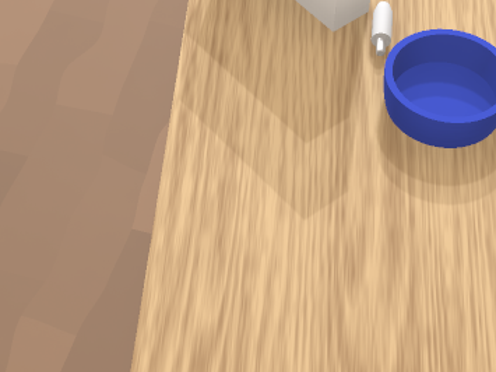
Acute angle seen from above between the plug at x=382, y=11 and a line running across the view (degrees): 83
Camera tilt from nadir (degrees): 39
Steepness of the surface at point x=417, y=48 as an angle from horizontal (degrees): 86
